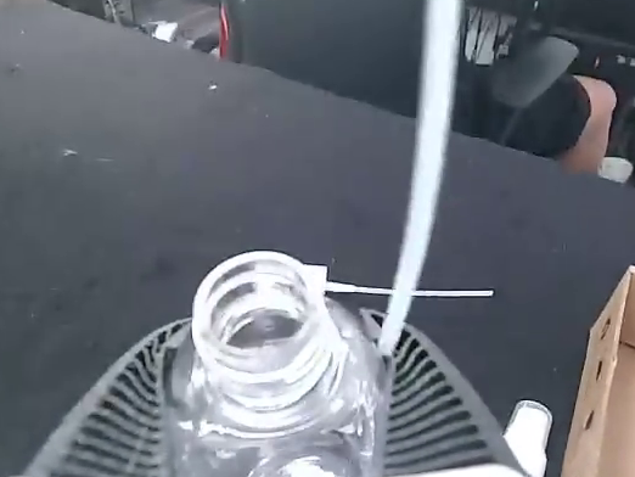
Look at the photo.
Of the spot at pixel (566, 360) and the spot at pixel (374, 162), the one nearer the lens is the spot at pixel (566, 360).
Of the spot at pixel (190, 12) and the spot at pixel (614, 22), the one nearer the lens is the spot at pixel (614, 22).
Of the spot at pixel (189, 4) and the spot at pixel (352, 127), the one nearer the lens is the spot at pixel (352, 127).
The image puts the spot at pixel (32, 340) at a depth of 29.2 centimetres.
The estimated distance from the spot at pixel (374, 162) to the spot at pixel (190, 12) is 187.8 centimetres.
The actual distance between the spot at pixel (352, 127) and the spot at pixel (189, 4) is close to 190.6 centimetres.
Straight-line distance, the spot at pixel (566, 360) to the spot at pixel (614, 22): 136.1 centimetres.
